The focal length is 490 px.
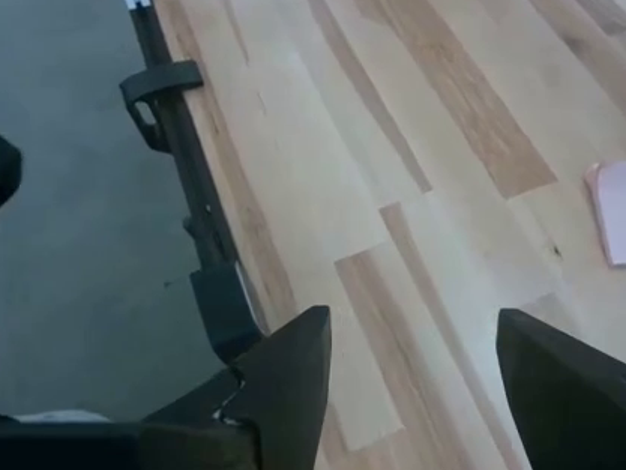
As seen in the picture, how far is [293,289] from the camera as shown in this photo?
0.313 metres

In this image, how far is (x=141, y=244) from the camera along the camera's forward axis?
1270mm

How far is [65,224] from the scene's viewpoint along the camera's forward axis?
4.315ft

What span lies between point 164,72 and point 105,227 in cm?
99.8

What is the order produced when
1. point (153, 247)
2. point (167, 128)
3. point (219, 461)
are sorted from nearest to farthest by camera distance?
point (219, 461) < point (167, 128) < point (153, 247)

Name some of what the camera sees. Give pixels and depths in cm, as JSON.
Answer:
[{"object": "black frame rail", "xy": [195, 224], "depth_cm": 33.3}]

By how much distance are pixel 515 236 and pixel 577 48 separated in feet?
0.672

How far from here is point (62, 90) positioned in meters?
1.534

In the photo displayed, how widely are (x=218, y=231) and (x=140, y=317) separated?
92.7 centimetres

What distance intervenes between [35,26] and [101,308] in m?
1.043

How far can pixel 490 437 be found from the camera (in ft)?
0.862

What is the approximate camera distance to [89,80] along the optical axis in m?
1.547

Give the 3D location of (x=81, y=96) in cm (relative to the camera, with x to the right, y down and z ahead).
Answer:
(-67.2, -40.5, 151.7)

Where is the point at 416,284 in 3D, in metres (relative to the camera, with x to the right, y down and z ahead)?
(0.067, 0.032, 0.309)

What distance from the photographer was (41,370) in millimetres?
1134

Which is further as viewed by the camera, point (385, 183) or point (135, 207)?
point (135, 207)

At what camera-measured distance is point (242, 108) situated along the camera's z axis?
387 millimetres

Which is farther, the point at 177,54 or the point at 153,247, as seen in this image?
the point at 153,247
